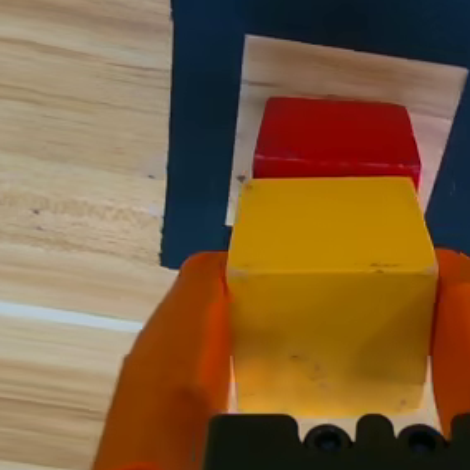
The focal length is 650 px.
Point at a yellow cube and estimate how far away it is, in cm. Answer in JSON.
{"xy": [331, 263], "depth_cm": 12.7}
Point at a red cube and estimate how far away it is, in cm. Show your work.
Location: (310, 136)
Edge pixels: (258, 136), (415, 146)
Size in the image = √((415 − 258)² + (146 − 136)²) = 157 px
Actual size ≈ 3.9 cm
Distance from the camera = focal length × actual size ÷ size in the image = 650 × 3.9 ÷ 157 = 16.1 cm
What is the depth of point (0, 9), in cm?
17.6
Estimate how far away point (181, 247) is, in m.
0.216
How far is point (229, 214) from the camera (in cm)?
20.9
